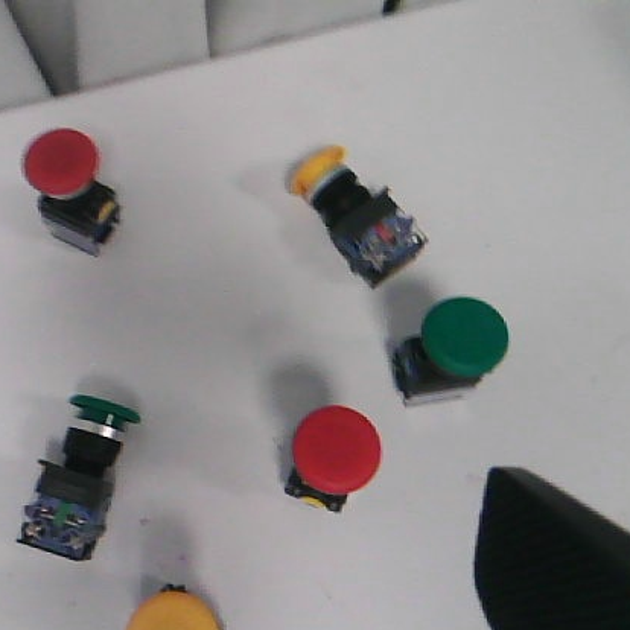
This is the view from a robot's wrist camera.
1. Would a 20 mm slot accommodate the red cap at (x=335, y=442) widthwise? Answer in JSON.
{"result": false}
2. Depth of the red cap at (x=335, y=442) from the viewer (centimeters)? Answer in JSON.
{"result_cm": 32.7}
